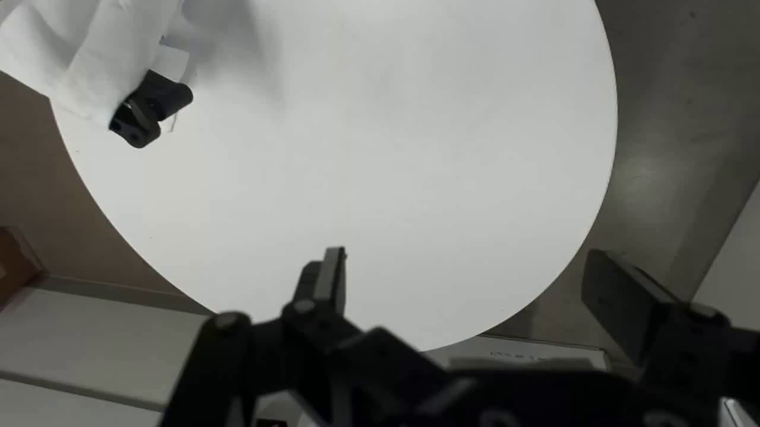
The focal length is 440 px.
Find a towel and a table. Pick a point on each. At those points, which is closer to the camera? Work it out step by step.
Towel: at (89, 60), depth ≈ 40.8 cm
Table: at (380, 148), depth ≈ 65.9 cm
Compare the depths: 40.8 < 65.9
Closer: towel
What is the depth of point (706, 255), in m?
1.439
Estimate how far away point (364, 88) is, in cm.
61.2
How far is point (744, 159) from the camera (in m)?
1.252
